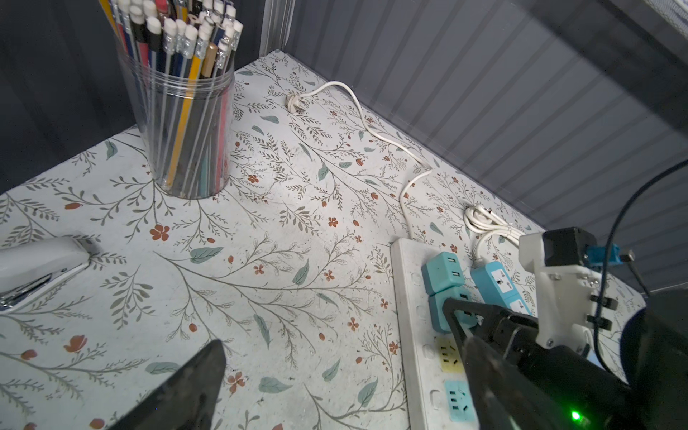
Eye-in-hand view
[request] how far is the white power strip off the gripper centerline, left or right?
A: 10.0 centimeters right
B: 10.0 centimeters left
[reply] A
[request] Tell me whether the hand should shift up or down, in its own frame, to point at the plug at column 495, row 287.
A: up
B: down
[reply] B
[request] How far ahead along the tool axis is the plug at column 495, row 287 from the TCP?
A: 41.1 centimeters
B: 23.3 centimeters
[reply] B
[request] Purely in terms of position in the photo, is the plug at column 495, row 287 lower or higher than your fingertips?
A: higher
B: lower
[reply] A
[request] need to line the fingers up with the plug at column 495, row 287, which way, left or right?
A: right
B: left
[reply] A
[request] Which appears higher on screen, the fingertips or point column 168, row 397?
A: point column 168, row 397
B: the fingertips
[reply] B
